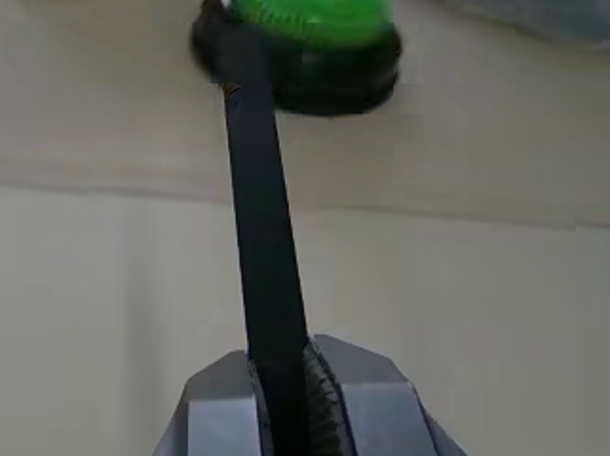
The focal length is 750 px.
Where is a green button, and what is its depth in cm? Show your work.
Pixel: (306, 4)
Endpoints: (204, 0), (397, 64)
Apparent size = √((397 − 204)² + (64 − 0)²) = 203 px
Physical size ≈ 7.8 cm
Distance = focal length × physical size ÷ apparent size = 750 × 7.8 ÷ 203 = 28.8 cm
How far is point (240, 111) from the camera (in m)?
0.117
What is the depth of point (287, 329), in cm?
10.0
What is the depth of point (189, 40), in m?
0.292
